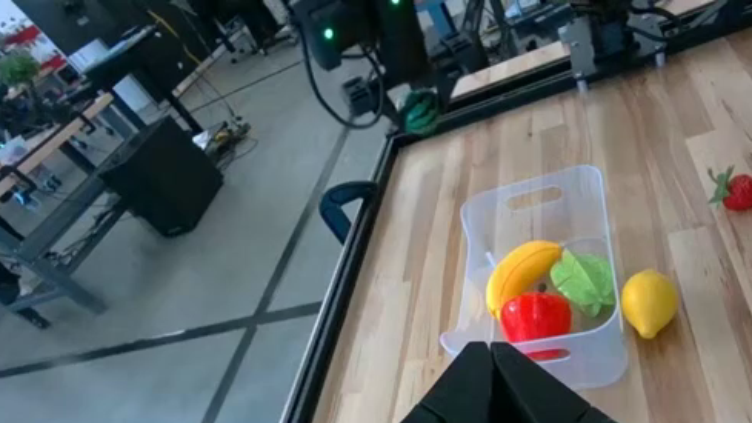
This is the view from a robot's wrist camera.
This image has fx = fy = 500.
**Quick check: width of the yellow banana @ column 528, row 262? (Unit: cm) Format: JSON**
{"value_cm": 3.5}

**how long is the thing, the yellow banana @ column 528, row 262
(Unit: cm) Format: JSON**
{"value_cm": 7.8}

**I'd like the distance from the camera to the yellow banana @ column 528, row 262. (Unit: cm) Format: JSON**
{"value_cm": 44.7}

